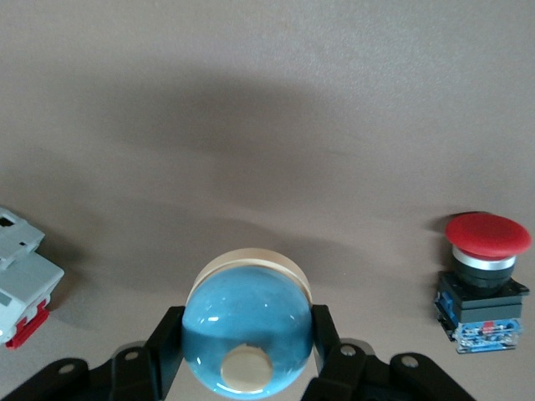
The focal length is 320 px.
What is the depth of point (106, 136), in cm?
17.7
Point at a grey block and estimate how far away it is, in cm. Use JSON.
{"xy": [21, 280], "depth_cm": 18.5}
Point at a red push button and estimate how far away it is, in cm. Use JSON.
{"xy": [485, 280], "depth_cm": 16.9}
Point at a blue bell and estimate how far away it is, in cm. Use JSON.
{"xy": [247, 330], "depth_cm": 12.4}
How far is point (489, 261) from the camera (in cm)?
16.2
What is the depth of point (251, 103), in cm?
16.8
